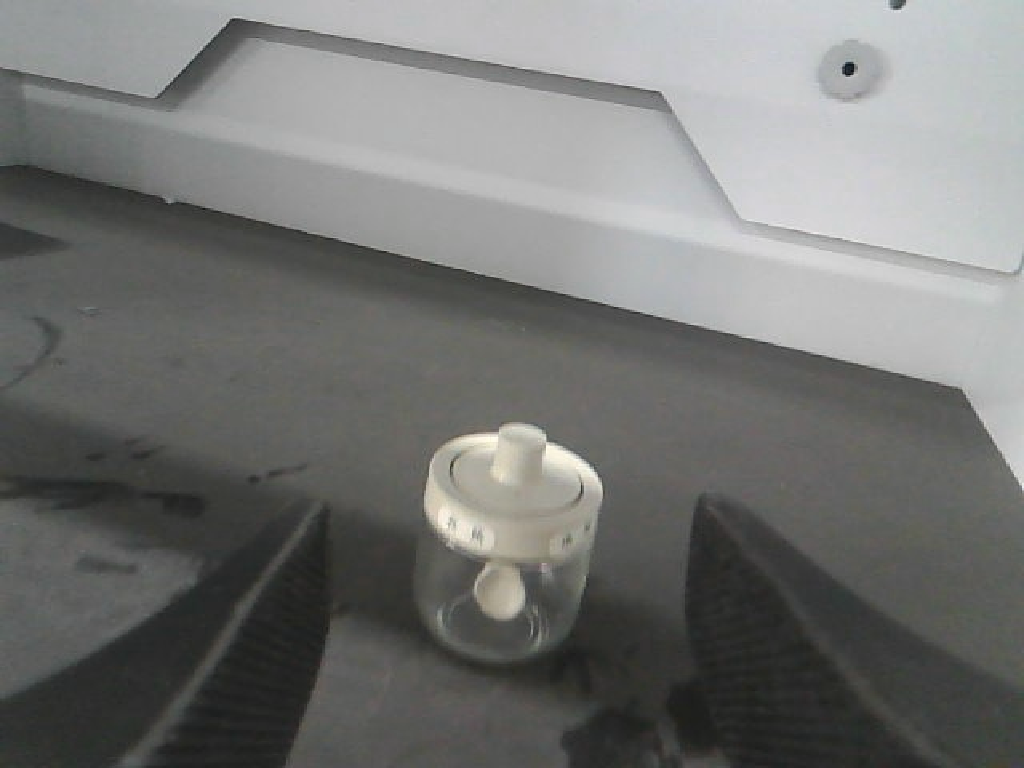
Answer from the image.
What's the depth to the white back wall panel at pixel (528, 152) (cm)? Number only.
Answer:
88.2
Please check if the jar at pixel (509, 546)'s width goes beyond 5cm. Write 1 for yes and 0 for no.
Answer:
1
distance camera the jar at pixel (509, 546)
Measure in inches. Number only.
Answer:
13.0
